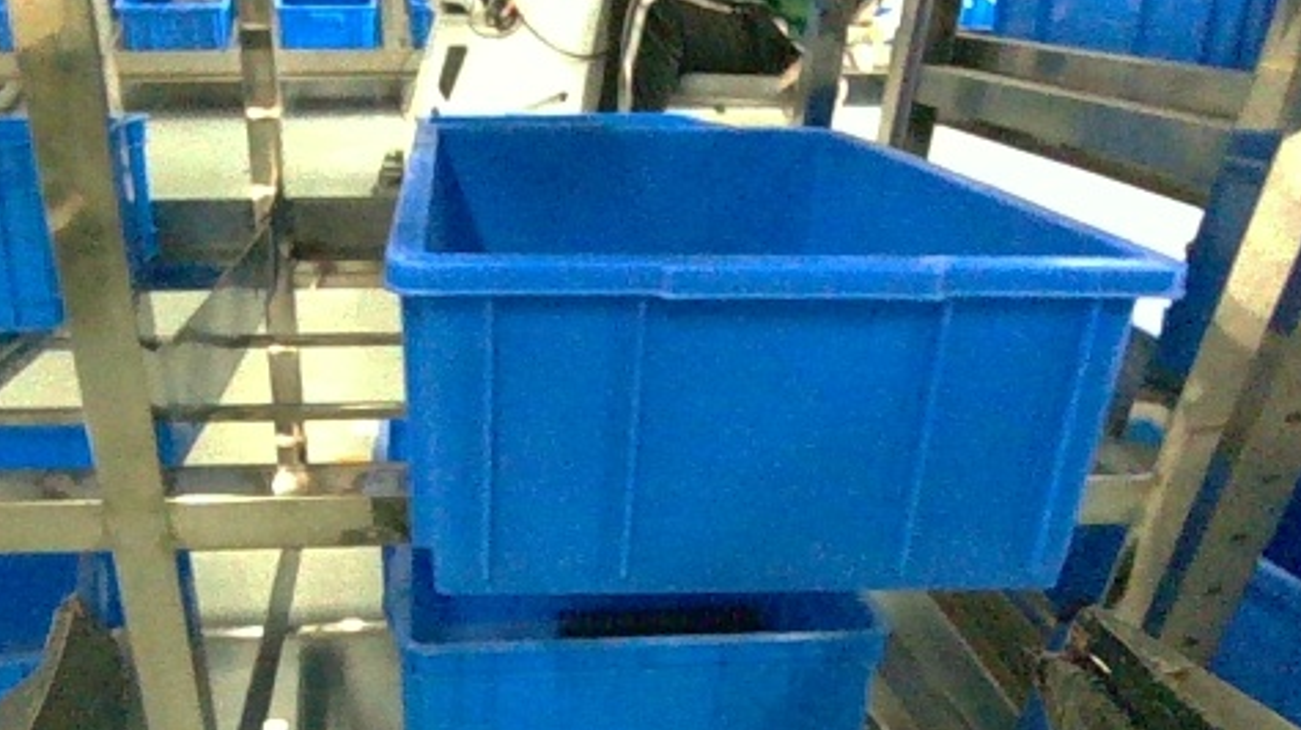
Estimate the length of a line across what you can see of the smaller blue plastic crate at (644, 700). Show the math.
Real size: about 40.8 cm
Endpoints: (406, 675), (861, 723)
Size in the image = sqrt((861 - 406)^2 + (723 - 675)^2) = 458 px
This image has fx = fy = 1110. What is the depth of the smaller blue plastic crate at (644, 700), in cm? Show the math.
Depth = focal length * real size / size in the image = 1110 * 40.8 / 458 = 98.9 cm
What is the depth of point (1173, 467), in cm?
71.4
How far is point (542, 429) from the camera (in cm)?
50.2
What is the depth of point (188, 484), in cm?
67.2
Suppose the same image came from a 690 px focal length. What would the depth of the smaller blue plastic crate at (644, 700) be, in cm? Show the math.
Depth = focal length * real size / size in the image = 690 * 40.8 / 458 = 61.5 cm
